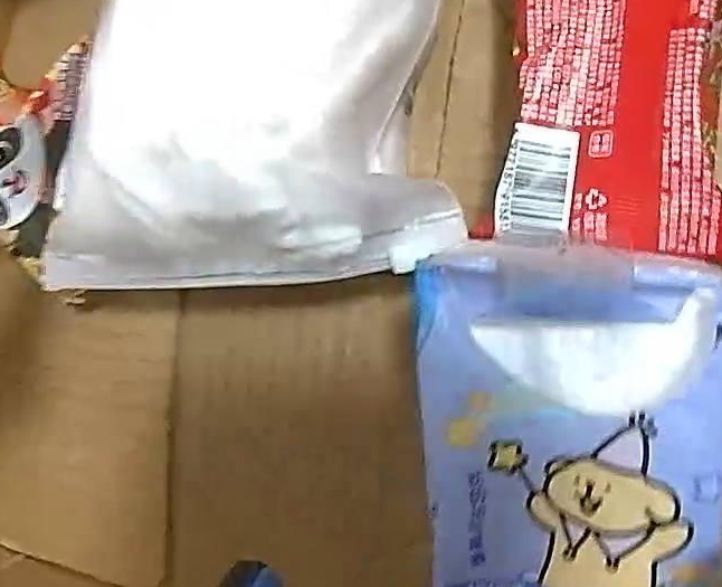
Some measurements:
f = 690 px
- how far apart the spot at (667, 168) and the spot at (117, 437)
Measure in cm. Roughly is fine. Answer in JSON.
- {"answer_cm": 19}
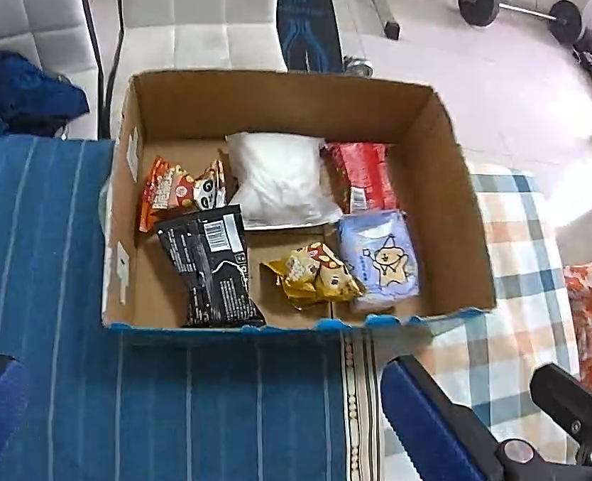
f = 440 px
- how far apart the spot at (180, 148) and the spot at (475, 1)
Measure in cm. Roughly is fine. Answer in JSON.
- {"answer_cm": 223}
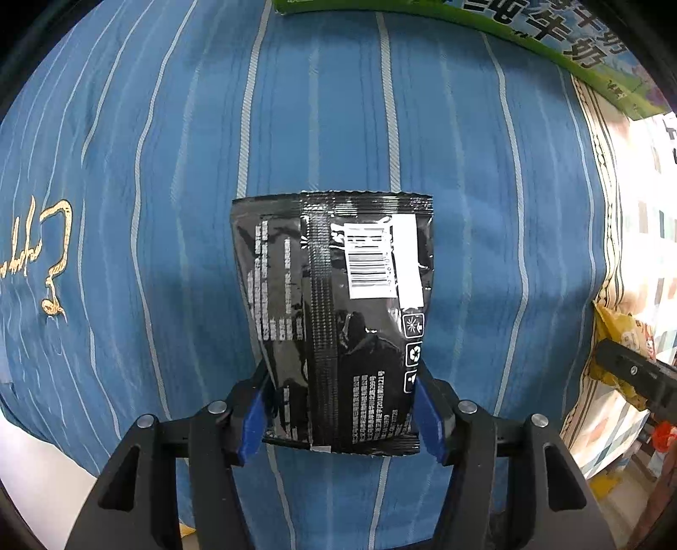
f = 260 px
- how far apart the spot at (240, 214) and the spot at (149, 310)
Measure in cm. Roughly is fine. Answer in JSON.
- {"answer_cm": 9}
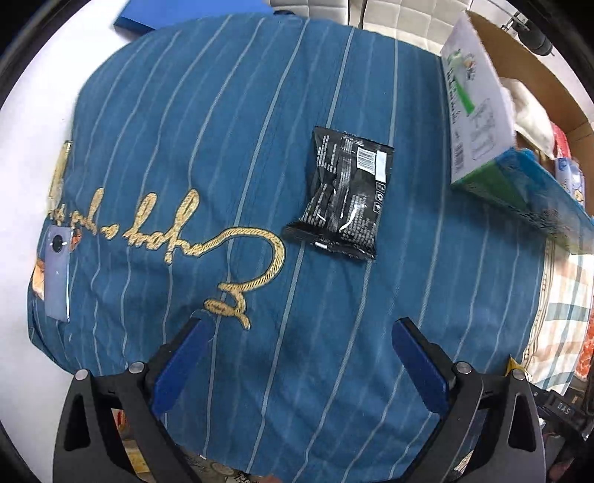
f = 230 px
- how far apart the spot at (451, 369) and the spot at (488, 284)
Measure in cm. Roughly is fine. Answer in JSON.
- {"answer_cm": 19}
